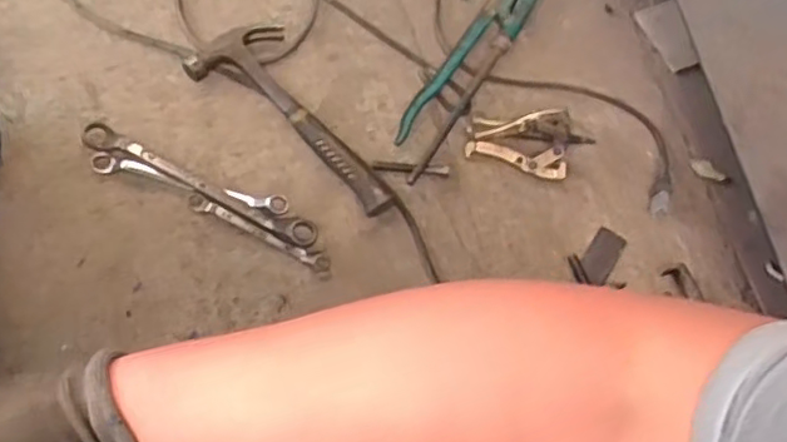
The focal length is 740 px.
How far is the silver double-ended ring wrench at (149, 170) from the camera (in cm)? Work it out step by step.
Edge pixels: (90, 160), (288, 210)
Actual size across the view ≈ 25.1 cm
Size in the image = √((288 − 90)² + (210 − 160)²) = 204 px
Distance from the camera = focal length × actual size ÷ size in the image = 740 × 25.1 ÷ 204 = 91.0 cm
